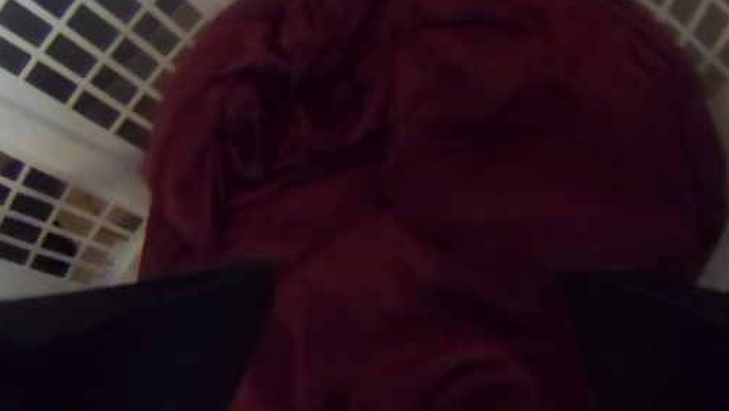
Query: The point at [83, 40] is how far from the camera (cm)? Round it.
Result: 25 cm.
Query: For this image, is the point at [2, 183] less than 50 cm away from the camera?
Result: Yep.
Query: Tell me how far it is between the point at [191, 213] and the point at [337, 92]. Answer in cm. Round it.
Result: 12 cm.
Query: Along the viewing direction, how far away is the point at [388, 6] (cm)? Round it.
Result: 29 cm.
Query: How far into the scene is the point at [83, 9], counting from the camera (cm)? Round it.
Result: 24 cm.
